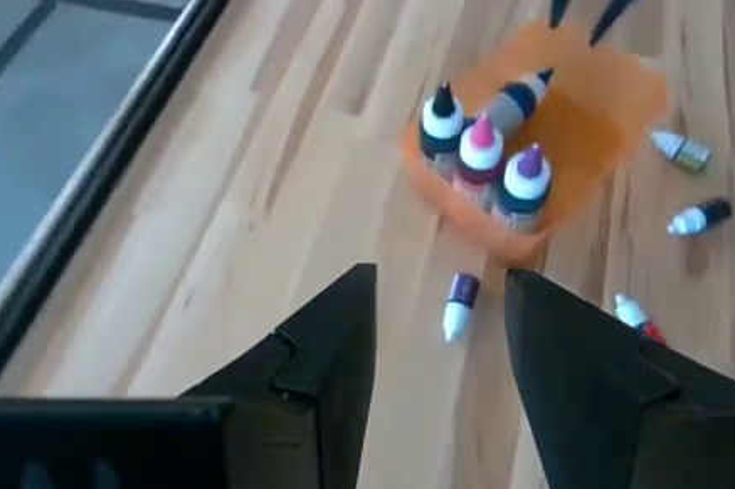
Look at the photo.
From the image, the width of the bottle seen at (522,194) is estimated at 2.8 centimeters.
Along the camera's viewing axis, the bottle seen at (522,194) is 34.1 centimeters out.
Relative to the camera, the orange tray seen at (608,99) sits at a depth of 49.1 centimeters.
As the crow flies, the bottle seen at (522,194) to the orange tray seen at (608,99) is 20.7 centimeters.
